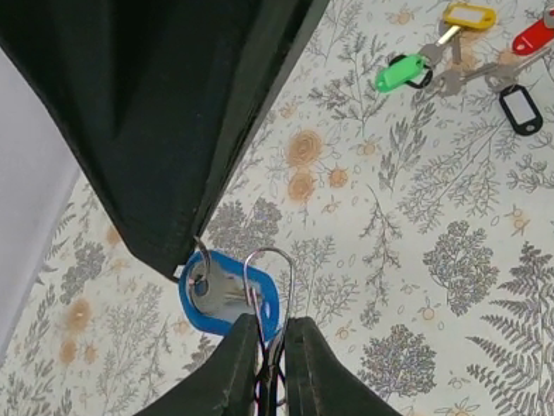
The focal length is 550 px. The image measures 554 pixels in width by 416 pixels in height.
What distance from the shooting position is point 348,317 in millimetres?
452

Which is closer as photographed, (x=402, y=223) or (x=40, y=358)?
(x=402, y=223)

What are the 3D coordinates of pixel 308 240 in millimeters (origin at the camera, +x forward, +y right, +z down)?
(502, 28, 30)

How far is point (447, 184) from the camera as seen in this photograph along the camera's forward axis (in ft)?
1.482

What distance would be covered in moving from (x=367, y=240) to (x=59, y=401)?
0.390 metres

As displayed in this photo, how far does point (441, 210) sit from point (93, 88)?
38.1cm

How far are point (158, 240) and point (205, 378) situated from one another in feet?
0.131

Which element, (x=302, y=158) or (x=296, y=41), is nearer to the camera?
(x=296, y=41)

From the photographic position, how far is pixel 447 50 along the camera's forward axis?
1.643ft

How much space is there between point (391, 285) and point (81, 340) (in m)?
0.368

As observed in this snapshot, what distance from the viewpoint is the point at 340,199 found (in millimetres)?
500

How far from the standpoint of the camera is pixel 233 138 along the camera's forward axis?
0.110m

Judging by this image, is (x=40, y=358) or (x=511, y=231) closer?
(x=511, y=231)

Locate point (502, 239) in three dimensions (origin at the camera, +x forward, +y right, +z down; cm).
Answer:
(41.0, 17.0, 2.4)

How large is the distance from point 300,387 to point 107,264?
582mm

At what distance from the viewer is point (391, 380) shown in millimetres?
413

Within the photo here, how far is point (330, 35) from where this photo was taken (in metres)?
0.583

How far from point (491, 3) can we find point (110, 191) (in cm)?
47.3

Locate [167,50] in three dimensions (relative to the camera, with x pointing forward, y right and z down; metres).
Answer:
(0.093, -0.018, -0.026)

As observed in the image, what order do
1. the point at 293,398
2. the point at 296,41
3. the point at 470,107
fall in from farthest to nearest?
the point at 470,107 → the point at 296,41 → the point at 293,398

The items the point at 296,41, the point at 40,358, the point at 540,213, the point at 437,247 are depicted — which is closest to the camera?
the point at 296,41

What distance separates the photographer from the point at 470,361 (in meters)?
0.388

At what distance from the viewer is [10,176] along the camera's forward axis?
2.284ft
